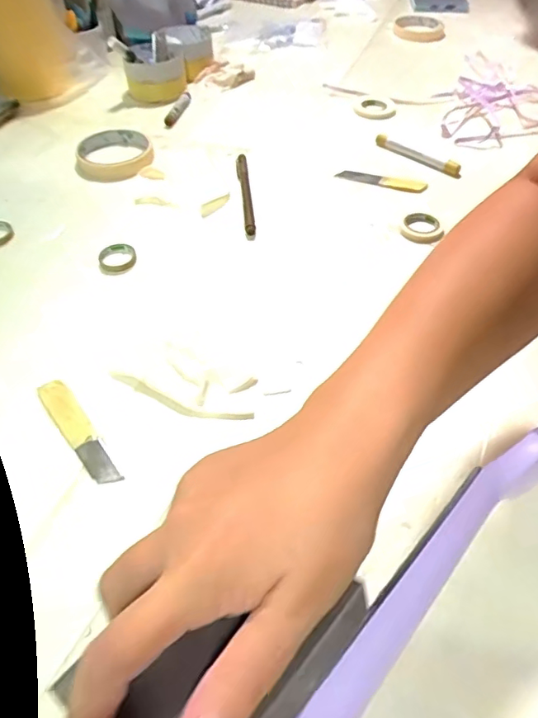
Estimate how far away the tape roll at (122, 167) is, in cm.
59.8
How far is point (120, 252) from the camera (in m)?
0.481
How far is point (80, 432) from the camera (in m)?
0.362
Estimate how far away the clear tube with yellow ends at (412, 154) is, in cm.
60.2
